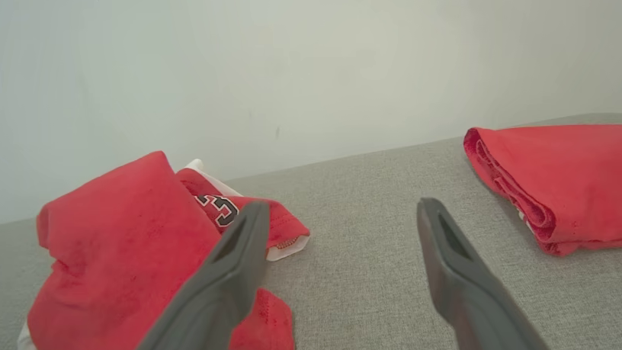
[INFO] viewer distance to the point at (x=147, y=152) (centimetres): 65.9
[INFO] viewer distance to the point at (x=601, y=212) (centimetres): 20.8
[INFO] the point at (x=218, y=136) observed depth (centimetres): 63.4
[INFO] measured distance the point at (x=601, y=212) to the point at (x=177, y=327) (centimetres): 24.4
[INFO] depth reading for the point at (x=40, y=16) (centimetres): 58.7
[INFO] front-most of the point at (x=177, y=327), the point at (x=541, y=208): point at (x=177, y=327)
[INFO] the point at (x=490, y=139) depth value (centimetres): 31.1
